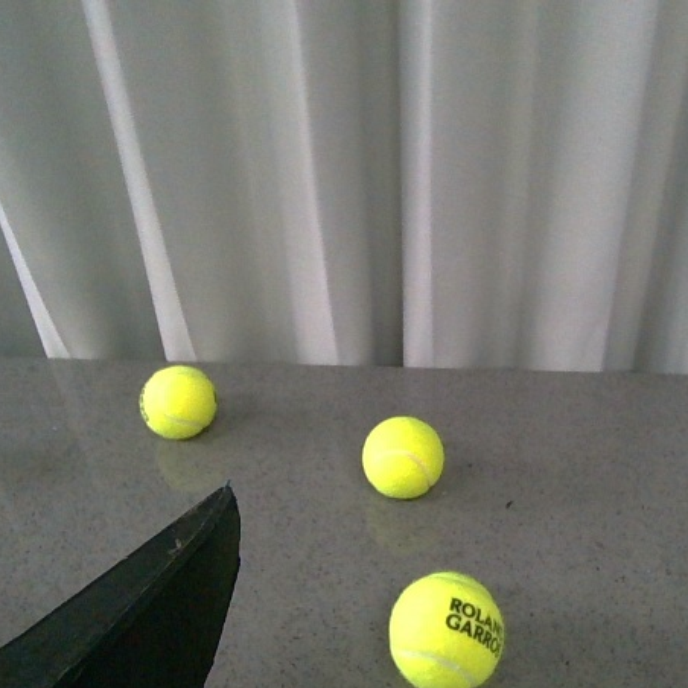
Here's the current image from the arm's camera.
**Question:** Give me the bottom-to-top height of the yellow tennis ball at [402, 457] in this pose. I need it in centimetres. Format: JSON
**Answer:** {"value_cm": 6.4}

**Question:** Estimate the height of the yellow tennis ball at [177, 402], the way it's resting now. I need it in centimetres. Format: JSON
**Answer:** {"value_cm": 6.4}

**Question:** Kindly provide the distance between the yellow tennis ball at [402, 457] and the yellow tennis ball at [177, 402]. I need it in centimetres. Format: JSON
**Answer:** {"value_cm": 22.3}

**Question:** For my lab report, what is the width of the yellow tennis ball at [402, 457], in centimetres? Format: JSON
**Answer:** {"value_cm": 6.5}

